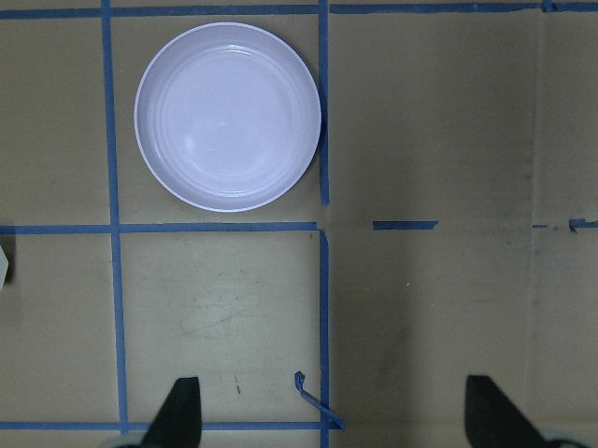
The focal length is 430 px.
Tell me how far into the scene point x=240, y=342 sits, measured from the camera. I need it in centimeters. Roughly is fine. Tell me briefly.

I'd say 51 cm.

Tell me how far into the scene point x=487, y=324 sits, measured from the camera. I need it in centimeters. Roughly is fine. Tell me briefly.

I'd say 50 cm.

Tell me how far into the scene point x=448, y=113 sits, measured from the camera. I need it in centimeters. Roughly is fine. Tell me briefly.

I'd say 48 cm.

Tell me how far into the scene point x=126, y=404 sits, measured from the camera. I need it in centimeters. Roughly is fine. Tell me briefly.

I'd say 52 cm.

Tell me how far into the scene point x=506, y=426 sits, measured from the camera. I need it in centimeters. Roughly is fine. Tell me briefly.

I'd say 12 cm.

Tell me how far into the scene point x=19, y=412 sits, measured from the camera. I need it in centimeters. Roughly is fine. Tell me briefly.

I'd say 52 cm.

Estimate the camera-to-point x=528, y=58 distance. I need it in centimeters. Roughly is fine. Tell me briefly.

It's about 48 cm away.

